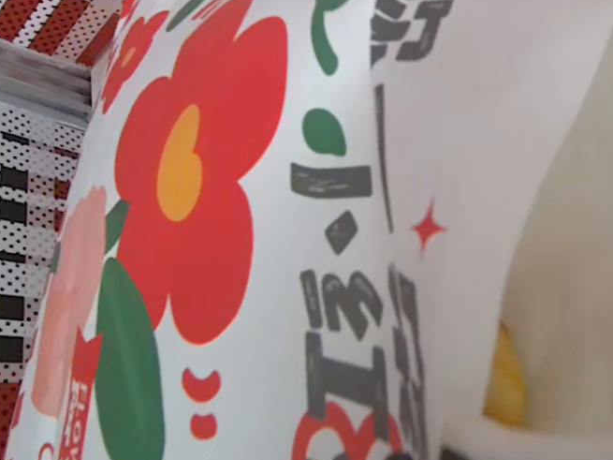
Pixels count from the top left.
Query: How far is point column 304, row 357 from where the picture was taken, in centimeters? Just the number.
Result: 12.8
Query: How much more depth does point column 247, row 70 have than point column 339, row 199, in centimeters? Just the number.
Result: 3.7
Query: Depth check: is point column 147, row 144 in front of point column 258, row 302 from the camera's point of view? True or false?
Result: False
